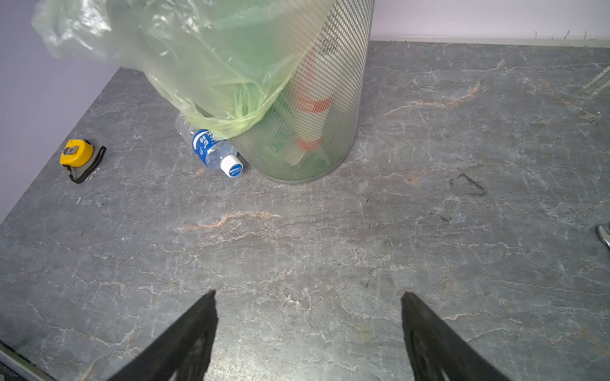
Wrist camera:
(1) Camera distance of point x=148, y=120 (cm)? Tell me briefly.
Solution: The camera is 50.1 centimetres from point x=148, y=120.
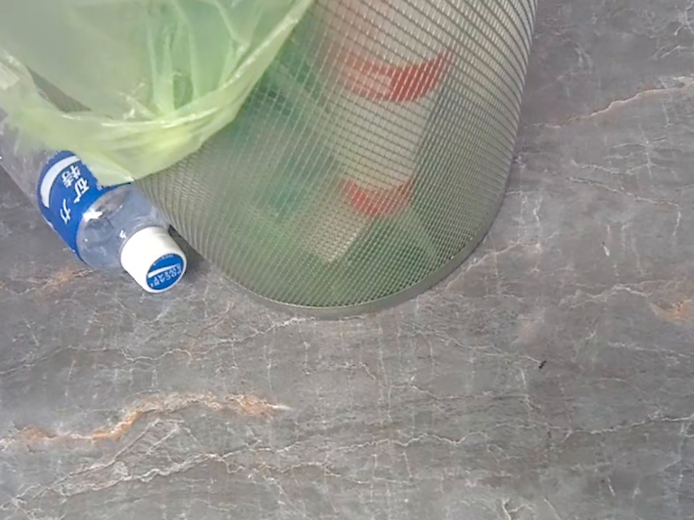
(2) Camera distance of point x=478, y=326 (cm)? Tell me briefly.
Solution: The camera is 33.3 centimetres from point x=478, y=326.
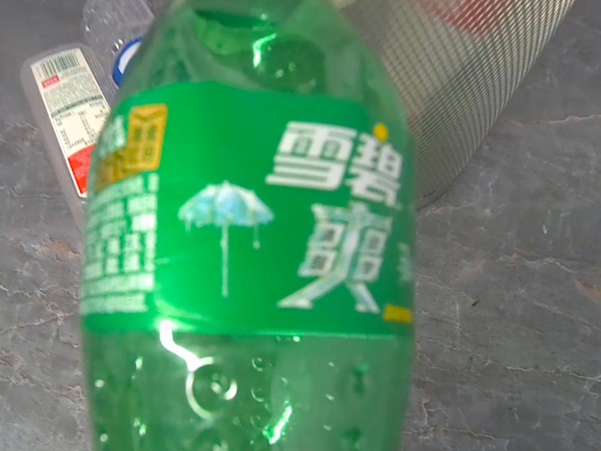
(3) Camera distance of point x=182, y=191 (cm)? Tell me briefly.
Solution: The camera is 6.6 centimetres from point x=182, y=191.
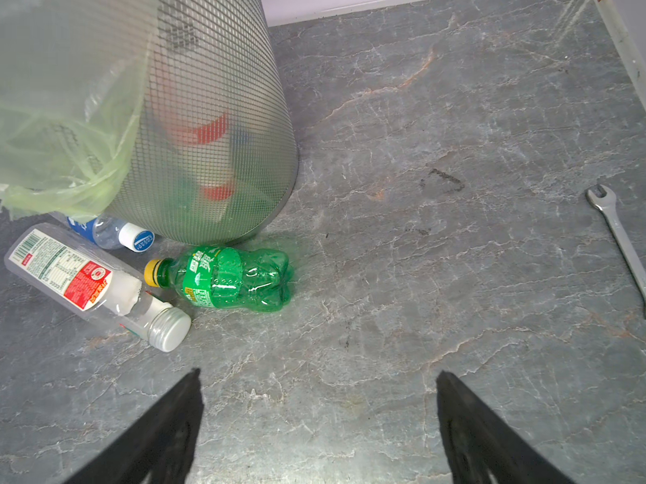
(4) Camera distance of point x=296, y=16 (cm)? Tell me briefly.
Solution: The camera is 43.5 centimetres from point x=296, y=16.
